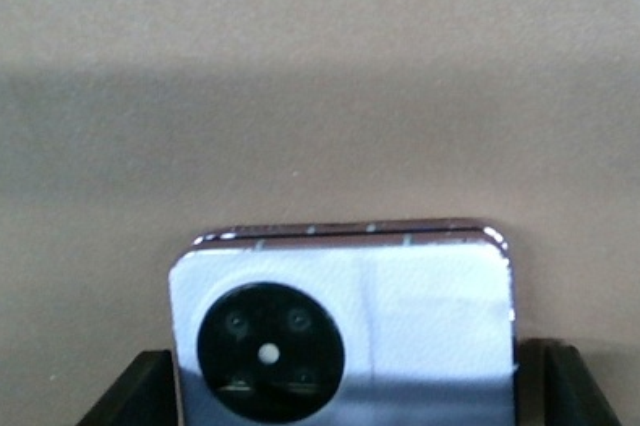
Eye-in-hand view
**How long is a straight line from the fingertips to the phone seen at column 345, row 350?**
36 millimetres.

